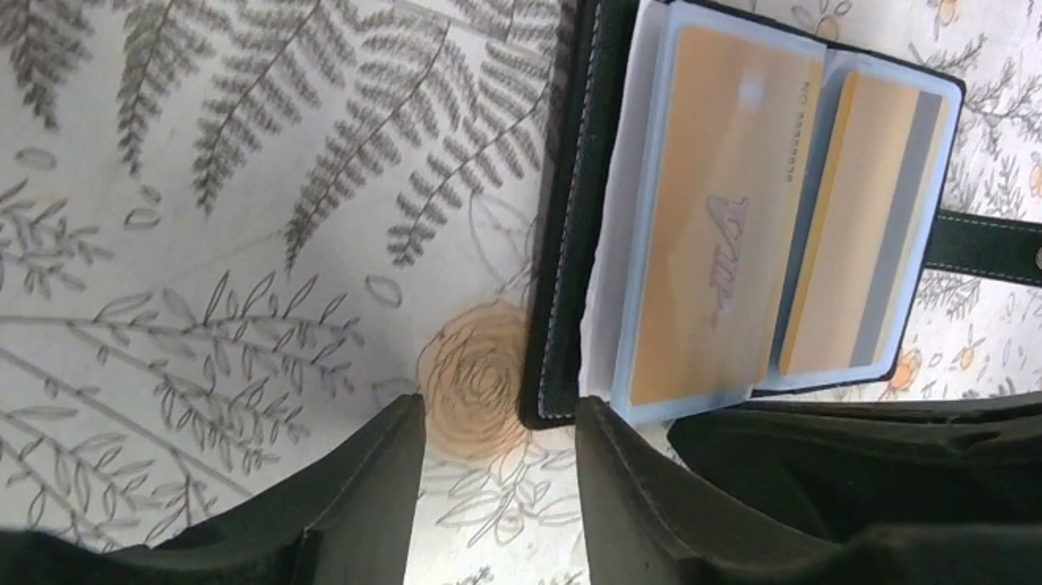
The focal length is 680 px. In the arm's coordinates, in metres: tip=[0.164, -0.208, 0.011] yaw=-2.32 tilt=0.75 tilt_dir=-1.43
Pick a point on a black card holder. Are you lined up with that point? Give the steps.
Black card holder: at (990, 248)
Going straight down, the gripper lands at: (474, 389)
Error right in the picture: about 0.196 m
Error up in the picture: about 0.016 m
Picture right, in the arm's axes = (cos(yaw), sin(yaw)) = (cos(-2.32), sin(-2.32)) = (-0.681, -0.732)
Picture up, in the arm's axes = (-sin(yaw), cos(yaw)) = (0.732, -0.681)
Move = error right * picture right + error up * picture up = 0.196 * (-0.681, -0.732) + 0.016 * (0.732, -0.681) = (-0.122, -0.154) m
Target = tip + move = (0.164, -0.208) + (-0.122, -0.154) = (0.042, -0.362) m
Distance to move = sqrt((-0.122)^2 + (-0.154)^2) = 0.196 m
Lined up (within 0.02 m)? 0.196 >= 0.02, so no
